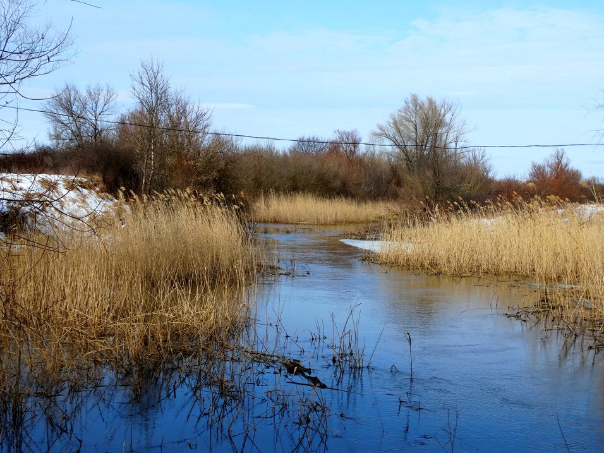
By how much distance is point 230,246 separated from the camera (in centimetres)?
956

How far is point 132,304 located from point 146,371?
60.7 inches

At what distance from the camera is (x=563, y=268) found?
30.5 feet

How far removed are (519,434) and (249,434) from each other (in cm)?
167

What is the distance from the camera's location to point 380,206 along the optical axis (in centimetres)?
2771

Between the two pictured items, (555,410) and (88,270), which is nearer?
(555,410)

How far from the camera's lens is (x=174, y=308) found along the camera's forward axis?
5832 millimetres

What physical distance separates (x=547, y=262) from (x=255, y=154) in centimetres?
2114

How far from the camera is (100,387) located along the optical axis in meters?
4.42

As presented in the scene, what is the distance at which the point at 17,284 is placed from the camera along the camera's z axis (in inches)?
210

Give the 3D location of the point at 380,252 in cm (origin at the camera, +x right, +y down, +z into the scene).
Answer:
(164, 54, 1245)

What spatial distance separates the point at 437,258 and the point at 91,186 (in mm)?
6504

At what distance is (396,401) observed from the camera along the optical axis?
13.8ft

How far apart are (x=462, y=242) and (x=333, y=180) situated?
2128 cm

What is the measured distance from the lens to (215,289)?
802 centimetres

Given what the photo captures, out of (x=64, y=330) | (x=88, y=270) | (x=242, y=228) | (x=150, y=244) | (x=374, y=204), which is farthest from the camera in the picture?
(x=374, y=204)

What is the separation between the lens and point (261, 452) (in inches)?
135

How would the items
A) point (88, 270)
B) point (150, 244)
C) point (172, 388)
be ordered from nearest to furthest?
point (172, 388)
point (88, 270)
point (150, 244)

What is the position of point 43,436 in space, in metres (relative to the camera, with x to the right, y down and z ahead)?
(-1.56, 1.27, 3.63)

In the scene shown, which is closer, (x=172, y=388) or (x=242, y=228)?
(x=172, y=388)

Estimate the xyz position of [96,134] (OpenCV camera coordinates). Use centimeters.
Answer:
(-974, -437, 2814)

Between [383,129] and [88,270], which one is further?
[383,129]

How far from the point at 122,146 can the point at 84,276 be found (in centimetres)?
1431
